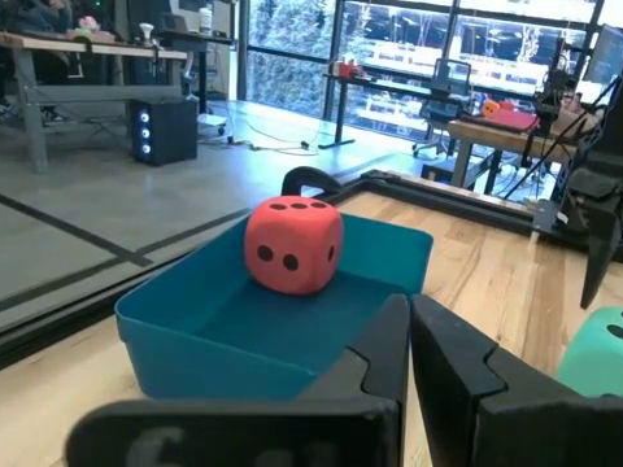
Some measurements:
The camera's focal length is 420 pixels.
Going sideways, which direction moves the gripper toward the red die: right or left? Format: JSON
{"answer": "left"}
So if the arm pushes the gripper 50 cm forward, do the fingertips end up past the red die or not? Format: JSON
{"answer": true}
